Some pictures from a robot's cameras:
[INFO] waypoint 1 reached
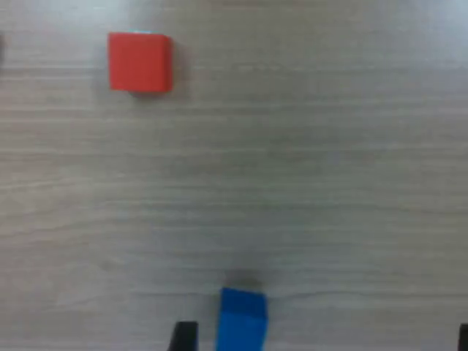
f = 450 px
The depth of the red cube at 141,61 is 20.5 cm.
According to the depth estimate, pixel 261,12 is 22.3 cm from the camera.
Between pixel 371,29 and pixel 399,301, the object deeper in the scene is pixel 399,301.
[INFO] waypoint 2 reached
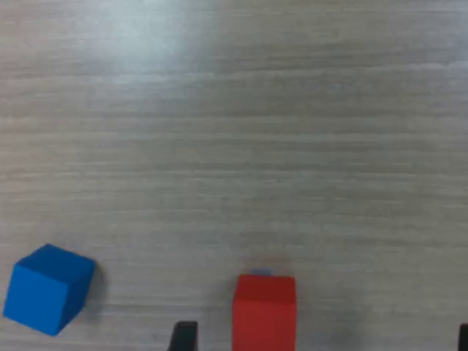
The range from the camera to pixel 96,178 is 20.2 cm.
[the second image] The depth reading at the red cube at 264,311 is 17.7 cm.
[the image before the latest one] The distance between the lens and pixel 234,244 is 25.3 cm.
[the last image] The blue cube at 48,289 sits 18.5 cm from the camera.
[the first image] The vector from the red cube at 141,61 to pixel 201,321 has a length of 15.2 cm.
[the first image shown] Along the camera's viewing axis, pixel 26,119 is 23.9 cm out.
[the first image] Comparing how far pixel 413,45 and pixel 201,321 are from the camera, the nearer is pixel 413,45.
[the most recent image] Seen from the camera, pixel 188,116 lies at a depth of 19.2 cm.
